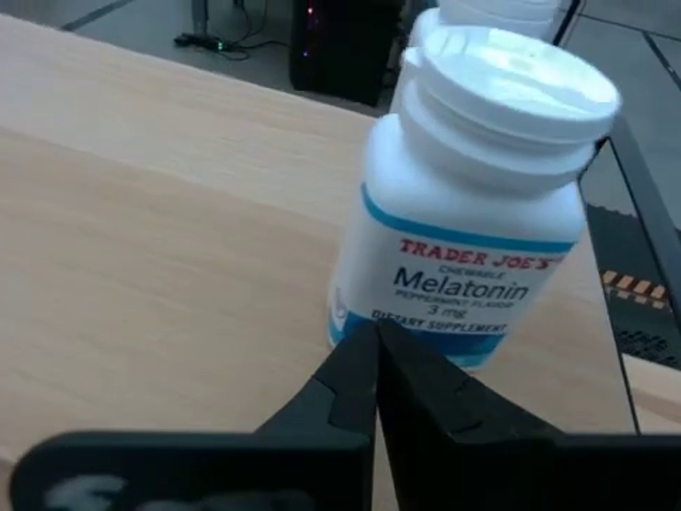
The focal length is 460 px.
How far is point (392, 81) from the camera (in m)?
2.36
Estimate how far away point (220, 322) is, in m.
0.14
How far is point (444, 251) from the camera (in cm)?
10.5
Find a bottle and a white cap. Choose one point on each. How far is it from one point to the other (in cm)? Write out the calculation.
Bottle: pixel (466, 227), depth ≈ 10.0 cm
White cap: pixel (514, 83), depth ≈ 8.9 cm
Difference across the image ≈ 2.8 cm
Depth difference = 10.0 - 8.9 = 1.1 cm
Distance = sqrt(difference across the image^2 + depth difference^2) = sqrt(2.8^2 + 1.1^2) = 3.0 cm
